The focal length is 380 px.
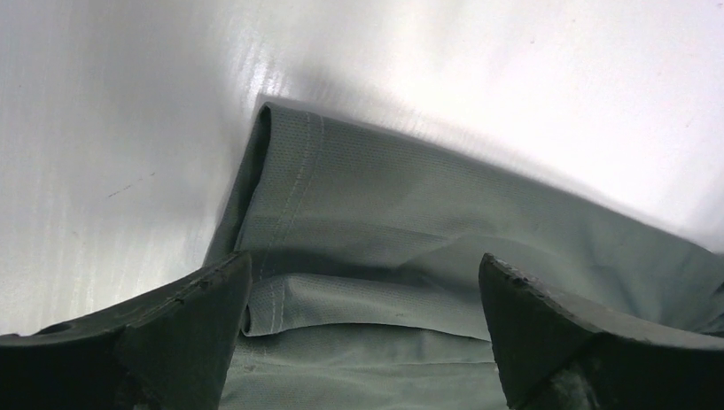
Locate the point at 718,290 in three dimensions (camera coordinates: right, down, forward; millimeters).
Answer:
(360, 87, 375)

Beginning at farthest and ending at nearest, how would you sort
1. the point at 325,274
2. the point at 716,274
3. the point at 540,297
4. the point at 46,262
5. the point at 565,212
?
the point at 716,274 > the point at 565,212 > the point at 325,274 > the point at 46,262 > the point at 540,297

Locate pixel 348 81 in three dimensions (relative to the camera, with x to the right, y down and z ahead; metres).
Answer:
(-0.006, -0.052, 0.160)

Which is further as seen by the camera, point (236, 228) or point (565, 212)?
point (565, 212)

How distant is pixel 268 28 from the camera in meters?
0.141

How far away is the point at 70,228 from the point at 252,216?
0.067m

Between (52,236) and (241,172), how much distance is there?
7.4 cm

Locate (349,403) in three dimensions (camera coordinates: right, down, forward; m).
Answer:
(-0.008, 0.127, 0.241)

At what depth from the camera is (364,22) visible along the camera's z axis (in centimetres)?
15.3

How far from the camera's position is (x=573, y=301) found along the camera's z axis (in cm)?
9.3

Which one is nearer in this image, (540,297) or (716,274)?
(540,297)

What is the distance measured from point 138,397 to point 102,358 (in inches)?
0.63

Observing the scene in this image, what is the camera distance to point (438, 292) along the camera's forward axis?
223 millimetres

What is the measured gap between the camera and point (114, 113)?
135mm

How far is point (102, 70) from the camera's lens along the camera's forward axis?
12.9 cm

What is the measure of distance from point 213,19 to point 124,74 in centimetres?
3.6

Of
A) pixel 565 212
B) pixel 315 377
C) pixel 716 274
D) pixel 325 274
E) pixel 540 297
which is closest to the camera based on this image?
pixel 540 297

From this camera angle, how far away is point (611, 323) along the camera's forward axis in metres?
0.077

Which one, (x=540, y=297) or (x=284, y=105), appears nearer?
(x=540, y=297)

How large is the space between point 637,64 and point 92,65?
0.267m

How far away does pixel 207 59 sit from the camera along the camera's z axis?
138 mm

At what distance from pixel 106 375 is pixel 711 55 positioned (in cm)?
34.0

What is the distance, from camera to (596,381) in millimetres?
70
